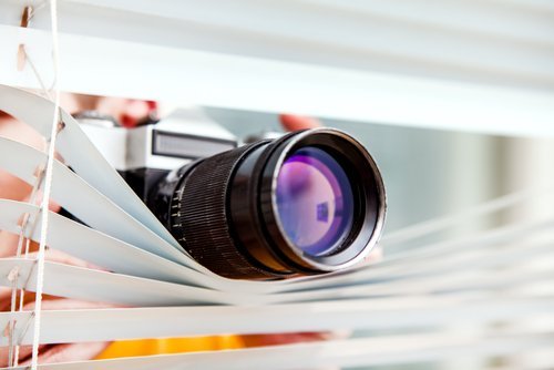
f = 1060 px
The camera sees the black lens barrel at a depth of 18.4 inches.
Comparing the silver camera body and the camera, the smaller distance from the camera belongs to the camera.
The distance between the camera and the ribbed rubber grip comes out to 19.7 inches.
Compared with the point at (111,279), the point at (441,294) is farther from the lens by 5.7 inches.
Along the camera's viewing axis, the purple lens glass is 19.9 inches out.
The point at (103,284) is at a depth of 20.6 inches.
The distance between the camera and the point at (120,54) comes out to 21.9 inches.
